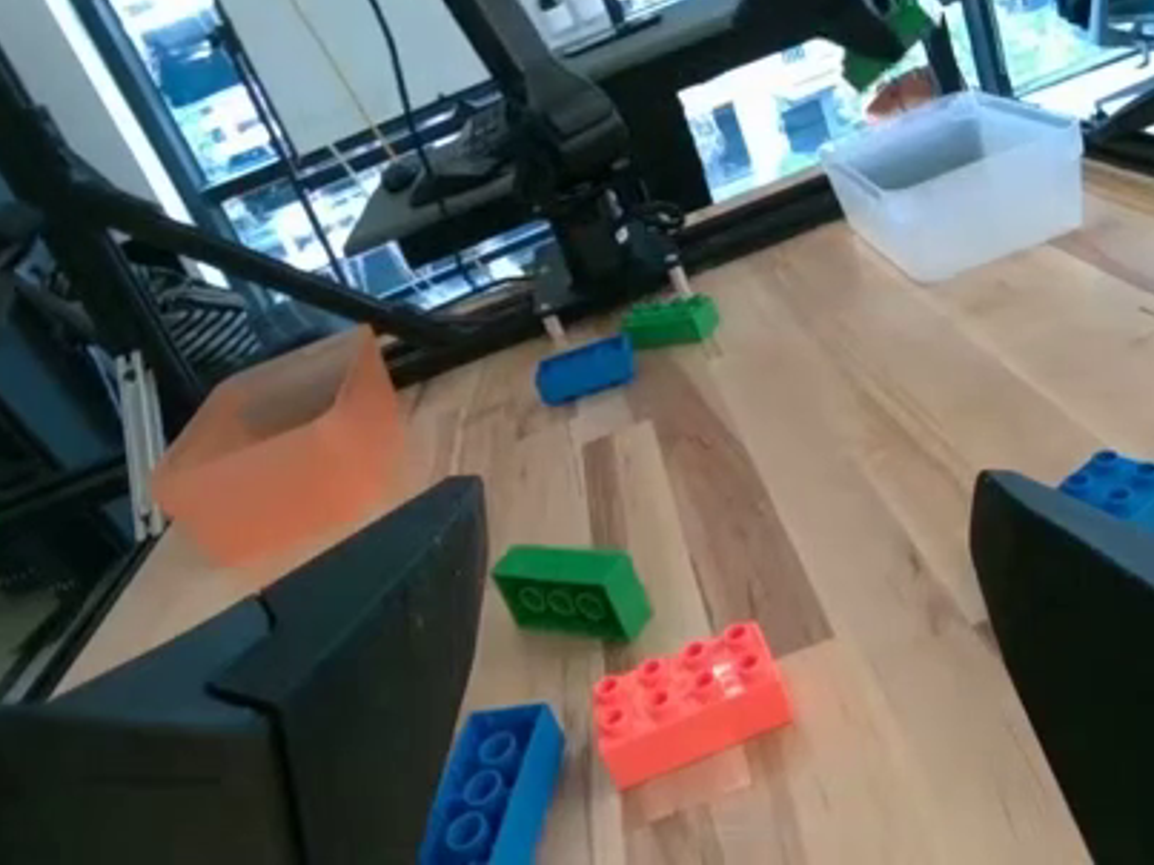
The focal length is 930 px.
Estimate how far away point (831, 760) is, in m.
0.294
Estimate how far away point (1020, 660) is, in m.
0.094
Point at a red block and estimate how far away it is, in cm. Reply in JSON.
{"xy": [700, 697], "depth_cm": 31.1}
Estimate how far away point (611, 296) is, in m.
0.754
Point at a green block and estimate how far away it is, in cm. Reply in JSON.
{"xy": [571, 591], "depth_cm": 38.2}
